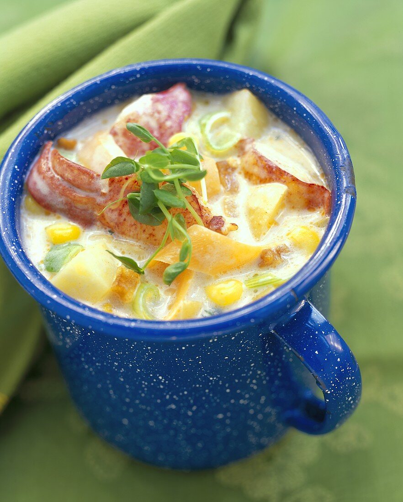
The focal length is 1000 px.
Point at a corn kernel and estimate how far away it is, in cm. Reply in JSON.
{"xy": [225, 292], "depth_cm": 25.4}
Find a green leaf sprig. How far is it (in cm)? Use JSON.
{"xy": [160, 195], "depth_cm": 25.1}
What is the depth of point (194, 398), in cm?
26.6
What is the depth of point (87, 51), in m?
0.340
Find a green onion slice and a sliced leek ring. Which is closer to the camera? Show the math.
Green onion slice: pixel (264, 280), depth ≈ 25.6 cm
Sliced leek ring: pixel (218, 132), depth ≈ 29.9 cm
Compare the depths: 25.6 < 29.9
Closer: green onion slice
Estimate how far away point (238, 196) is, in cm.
28.0
